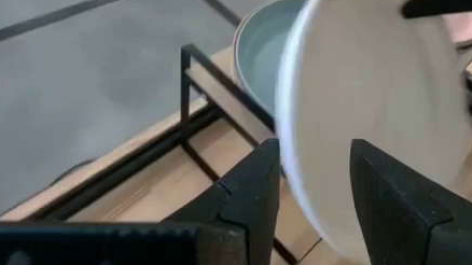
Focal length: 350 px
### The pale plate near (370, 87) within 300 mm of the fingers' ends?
yes

